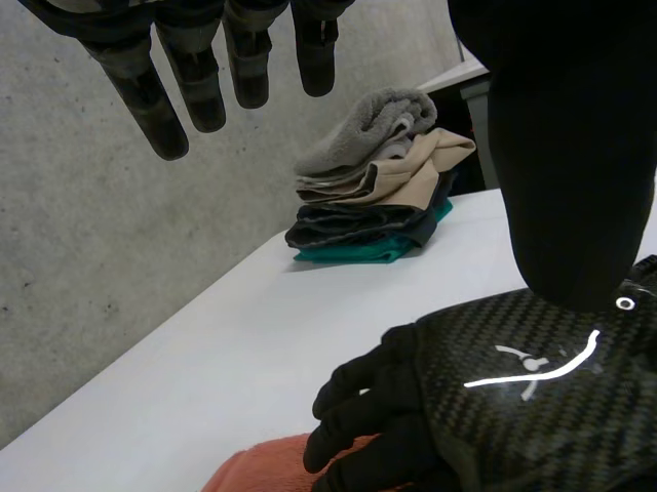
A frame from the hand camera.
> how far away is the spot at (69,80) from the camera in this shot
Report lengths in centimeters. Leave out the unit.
62.3
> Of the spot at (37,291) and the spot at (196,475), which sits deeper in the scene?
spot at (37,291)
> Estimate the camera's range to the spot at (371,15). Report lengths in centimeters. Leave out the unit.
150.1
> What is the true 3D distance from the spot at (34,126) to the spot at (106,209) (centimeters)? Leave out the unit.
15.0
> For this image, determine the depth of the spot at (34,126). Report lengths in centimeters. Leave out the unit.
57.8
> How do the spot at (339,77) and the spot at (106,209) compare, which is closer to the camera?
spot at (106,209)
